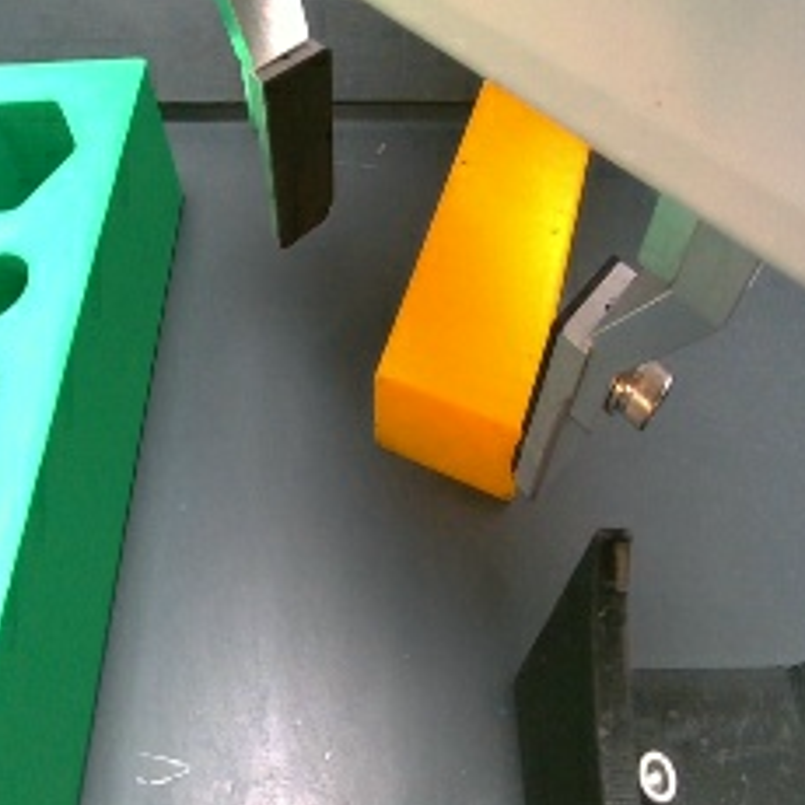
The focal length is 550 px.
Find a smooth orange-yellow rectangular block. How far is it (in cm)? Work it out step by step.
Position in the image: (463, 355)
Opposite edges: (415, 272), (554, 305)
Apparent size = sqrt((554 - 415)**2 + (305 - 272)**2) = 143 px
True size ~ 4.7 cm
Distance from the camera = focal length * true size / apparent size = 550 * 4.7 / 143 = 18.1 cm
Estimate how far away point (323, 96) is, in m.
0.16
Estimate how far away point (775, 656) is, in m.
0.16
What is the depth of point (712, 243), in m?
0.09
